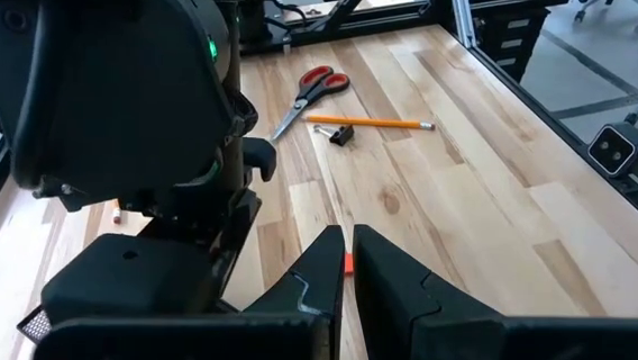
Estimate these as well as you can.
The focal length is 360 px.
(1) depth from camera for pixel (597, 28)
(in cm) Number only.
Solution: 235.6
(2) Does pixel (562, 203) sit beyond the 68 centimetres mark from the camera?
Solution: No
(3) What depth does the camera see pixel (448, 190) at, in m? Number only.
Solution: 0.430
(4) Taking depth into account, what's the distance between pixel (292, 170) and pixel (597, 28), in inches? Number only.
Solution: 111.3
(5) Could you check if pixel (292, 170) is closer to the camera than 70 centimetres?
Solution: Yes
